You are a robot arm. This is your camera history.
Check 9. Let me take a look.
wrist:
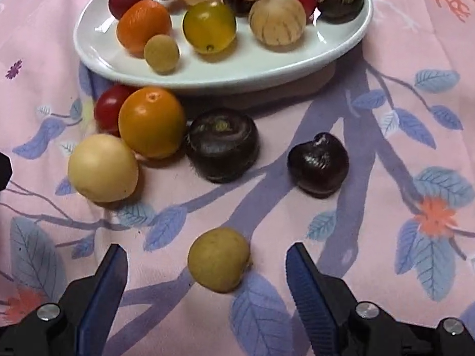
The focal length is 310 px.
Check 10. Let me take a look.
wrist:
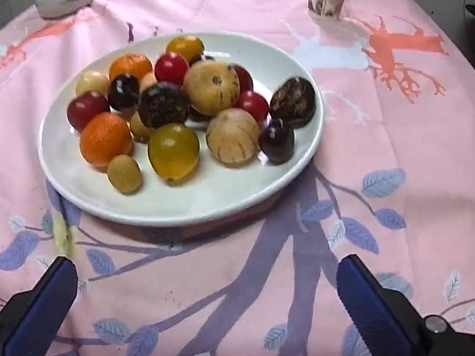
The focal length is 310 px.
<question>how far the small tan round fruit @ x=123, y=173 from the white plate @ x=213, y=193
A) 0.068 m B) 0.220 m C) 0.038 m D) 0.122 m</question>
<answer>A) 0.068 m</answer>
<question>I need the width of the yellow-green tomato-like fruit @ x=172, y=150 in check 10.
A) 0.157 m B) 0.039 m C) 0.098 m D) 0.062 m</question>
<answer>B) 0.039 m</answer>
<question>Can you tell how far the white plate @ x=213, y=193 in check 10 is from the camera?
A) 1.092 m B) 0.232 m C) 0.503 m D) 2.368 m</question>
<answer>B) 0.232 m</answer>
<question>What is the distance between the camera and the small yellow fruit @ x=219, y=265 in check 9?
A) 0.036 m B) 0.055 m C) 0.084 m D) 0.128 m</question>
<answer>D) 0.128 m</answer>
